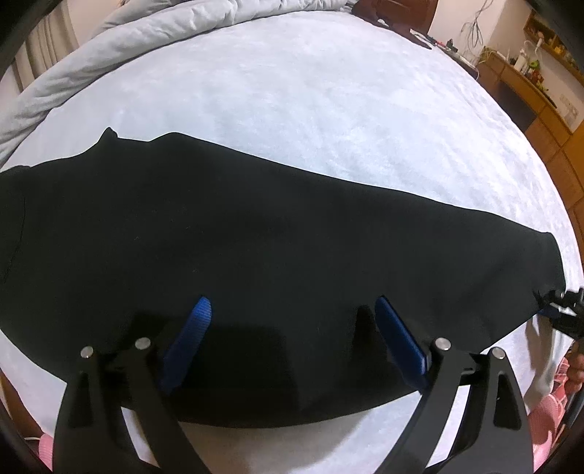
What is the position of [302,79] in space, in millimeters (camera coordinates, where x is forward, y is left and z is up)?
(298, -15, 264)

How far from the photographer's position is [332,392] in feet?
0.37

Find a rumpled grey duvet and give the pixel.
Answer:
(146,47)

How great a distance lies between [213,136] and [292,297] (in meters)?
0.19

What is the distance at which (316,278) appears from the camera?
15.1 cm

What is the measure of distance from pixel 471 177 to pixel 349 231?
0.807 feet

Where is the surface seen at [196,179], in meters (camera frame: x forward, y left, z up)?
(0.164, 0.077, 0.049)

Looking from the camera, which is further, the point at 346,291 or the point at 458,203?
the point at 458,203

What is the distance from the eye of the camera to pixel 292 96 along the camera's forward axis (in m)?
0.27

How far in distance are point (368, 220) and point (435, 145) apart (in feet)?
0.71

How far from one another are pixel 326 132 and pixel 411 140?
0.423 ft

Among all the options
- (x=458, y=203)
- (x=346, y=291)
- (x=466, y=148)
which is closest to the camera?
(x=346, y=291)

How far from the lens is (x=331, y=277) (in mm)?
153

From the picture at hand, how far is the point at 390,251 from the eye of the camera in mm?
171

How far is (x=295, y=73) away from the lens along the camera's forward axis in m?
0.30

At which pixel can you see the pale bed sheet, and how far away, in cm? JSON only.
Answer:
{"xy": [329, 109], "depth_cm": 26.4}

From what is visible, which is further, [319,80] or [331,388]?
[319,80]

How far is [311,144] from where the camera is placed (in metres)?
0.23

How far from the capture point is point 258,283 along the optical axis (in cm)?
14.0
